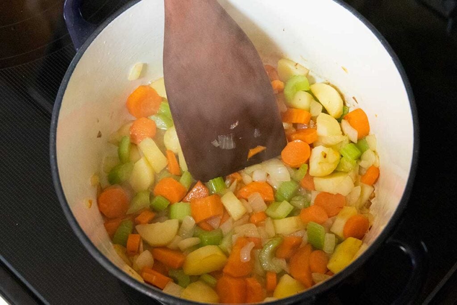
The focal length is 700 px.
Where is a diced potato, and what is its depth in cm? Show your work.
Location: (204, 261)
Opposite edges: (182, 267), (225, 254)
Size in the image = sqrt((225 - 182)**2 + (267 - 254)**2) = 45 px
True size ~ 3.0 cm
Distance from the camera = focal length * true size / size in the image = 700 * 3.0 / 45 = 46.7 cm
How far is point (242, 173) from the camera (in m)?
0.516
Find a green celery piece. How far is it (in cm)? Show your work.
Location: (270, 255)
Opposite edges: (267, 270), (272, 238)
Size in the image = sqrt((272 - 267)**2 + (270 - 238)**2) = 32 px
True size ~ 2.2 cm
Distance from the camera = focal length * true size / size in the image = 700 * 2.2 / 32 = 48.1 cm
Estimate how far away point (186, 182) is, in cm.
50.9
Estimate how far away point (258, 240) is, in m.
0.482
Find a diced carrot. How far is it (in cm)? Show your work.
Location: (301, 265)
Opposite edges: (301, 247), (305, 286)
Size in the image = sqrt((305 - 301)**2 + (286 - 247)**2) = 39 px
True size ~ 2.6 cm
Distance from the camera = focal length * true size / size in the image = 700 * 2.6 / 39 = 46.7 cm
